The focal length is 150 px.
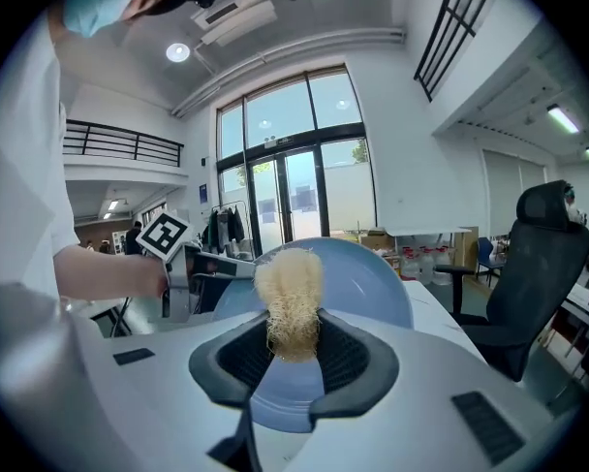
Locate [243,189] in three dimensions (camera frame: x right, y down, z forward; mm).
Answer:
(-1177, -1077, 3200)

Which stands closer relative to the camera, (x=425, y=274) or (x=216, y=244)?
(x=425, y=274)

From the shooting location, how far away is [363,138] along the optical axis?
90.27 inches

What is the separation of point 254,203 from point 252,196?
0.519 ft

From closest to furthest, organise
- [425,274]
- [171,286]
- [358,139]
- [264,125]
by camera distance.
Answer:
1. [171,286]
2. [425,274]
3. [358,139]
4. [264,125]

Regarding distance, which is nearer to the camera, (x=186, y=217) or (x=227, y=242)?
(x=227, y=242)

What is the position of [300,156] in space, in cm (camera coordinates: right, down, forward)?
(12.4, -158.8, 270.6)

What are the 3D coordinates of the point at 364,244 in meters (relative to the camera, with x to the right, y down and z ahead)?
(1.028, 0.128, 2.013)

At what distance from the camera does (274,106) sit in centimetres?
267.4

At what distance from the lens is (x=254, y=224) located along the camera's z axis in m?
3.216

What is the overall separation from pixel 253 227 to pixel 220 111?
348.6 centimetres

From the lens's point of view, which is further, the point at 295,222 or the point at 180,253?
the point at 295,222

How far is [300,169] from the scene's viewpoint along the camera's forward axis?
9.006 feet

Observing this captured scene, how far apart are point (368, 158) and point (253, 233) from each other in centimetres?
281.3

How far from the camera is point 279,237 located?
3120 mm

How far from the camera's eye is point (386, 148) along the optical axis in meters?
1.973

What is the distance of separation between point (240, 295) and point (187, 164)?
183.56 inches

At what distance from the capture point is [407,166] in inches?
74.47

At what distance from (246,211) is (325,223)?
1769 mm

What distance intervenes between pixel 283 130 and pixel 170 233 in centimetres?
339.1

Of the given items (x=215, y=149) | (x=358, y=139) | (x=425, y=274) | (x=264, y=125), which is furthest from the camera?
(x=215, y=149)

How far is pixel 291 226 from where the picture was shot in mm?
2981

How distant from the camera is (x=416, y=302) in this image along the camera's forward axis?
369 mm
